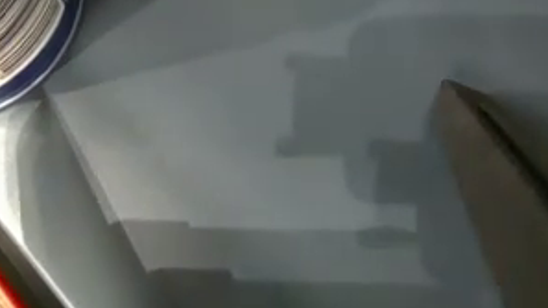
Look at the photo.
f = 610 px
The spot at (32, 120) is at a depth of 13.1 centimetres.
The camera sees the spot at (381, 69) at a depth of 14.0 centimetres.
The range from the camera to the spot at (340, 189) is 13.5 centimetres.
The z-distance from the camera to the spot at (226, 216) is 13.1 centimetres.
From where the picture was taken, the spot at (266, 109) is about 13.6 centimetres away.
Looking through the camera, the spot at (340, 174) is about 13.6 centimetres away.
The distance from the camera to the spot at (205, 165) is 13.3 centimetres.
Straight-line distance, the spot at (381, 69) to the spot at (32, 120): 7.9 centimetres.
